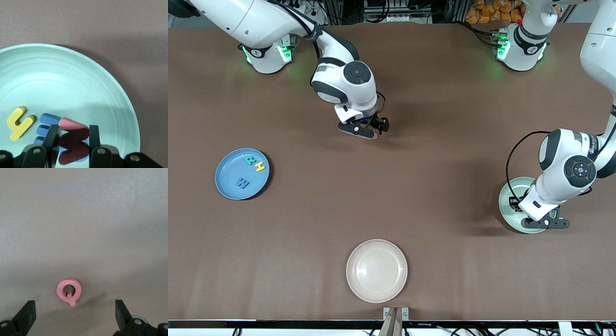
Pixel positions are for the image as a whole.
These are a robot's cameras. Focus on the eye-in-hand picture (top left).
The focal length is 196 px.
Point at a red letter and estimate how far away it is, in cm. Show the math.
Location: (73, 142)
Opposite edges: (73, 120), (74, 161)
Size in pixels = √((74 − 73)² + (161 − 120)²) = 41 px
Physical size ≈ 3.0 cm
Distance = focal length × physical size / size in pixels = 196 × 3.0 / 41 = 14.3 cm
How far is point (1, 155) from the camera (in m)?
0.11
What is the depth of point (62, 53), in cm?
18.7
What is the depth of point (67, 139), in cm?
14.5
